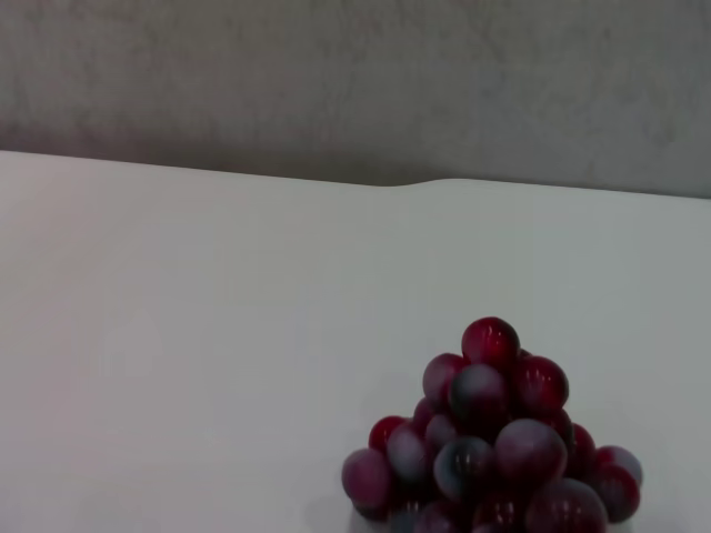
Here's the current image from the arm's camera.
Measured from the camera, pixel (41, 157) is 51.9 centimetres away.
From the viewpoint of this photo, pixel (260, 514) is 25.3 centimetres away.
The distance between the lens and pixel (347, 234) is 42.7 centimetres.
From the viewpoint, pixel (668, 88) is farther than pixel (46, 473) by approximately 15.7 centimetres.
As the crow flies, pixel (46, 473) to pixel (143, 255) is 16.2 centimetres.
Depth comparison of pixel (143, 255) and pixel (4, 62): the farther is pixel (4, 62).
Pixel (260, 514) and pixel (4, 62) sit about 43.2 centimetres from each other.
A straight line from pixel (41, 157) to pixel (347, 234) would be 26.1 centimetres long.
